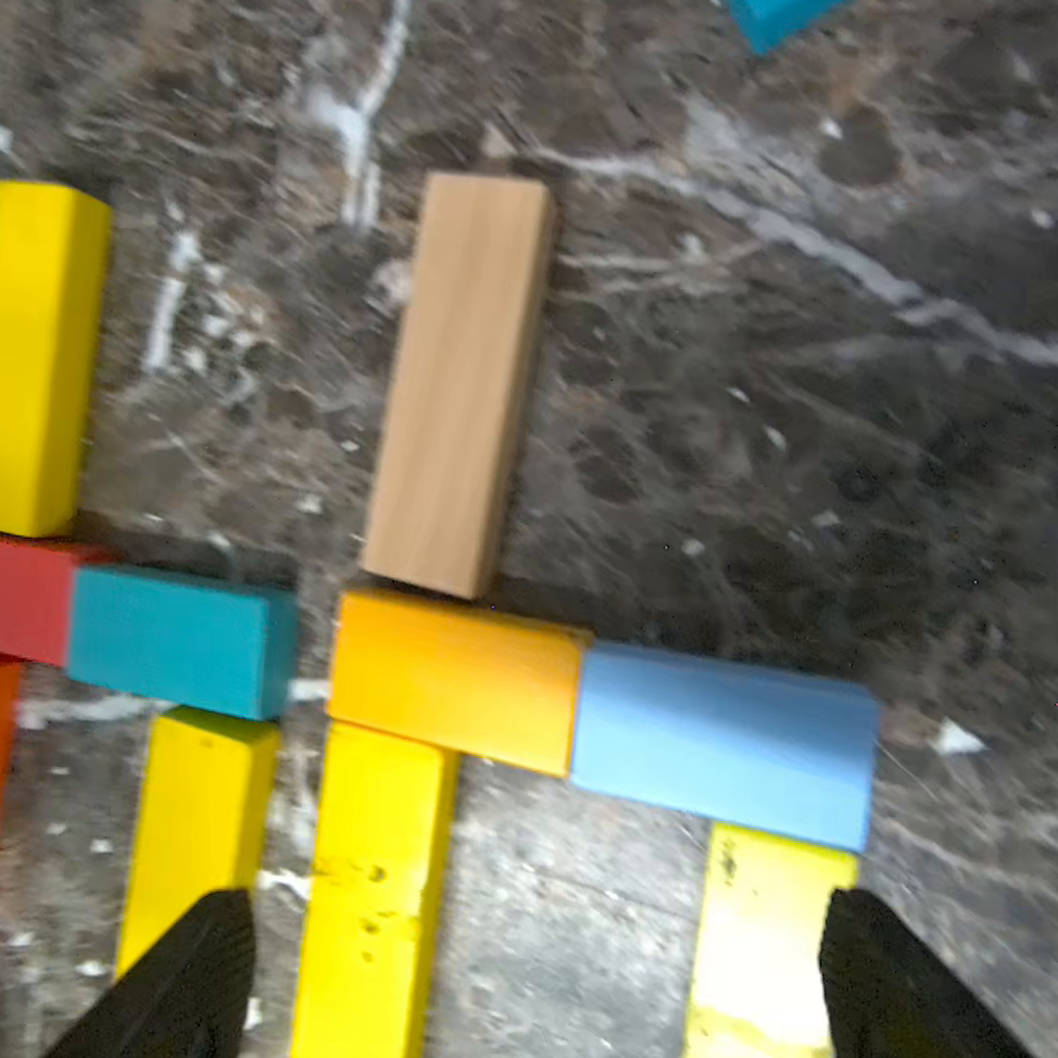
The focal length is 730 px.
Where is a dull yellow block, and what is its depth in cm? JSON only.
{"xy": [211, 754], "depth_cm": 18.6}
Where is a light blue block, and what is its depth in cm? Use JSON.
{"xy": [740, 744], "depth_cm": 15.3}
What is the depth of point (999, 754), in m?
0.152
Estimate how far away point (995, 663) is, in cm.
15.3
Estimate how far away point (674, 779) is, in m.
0.157
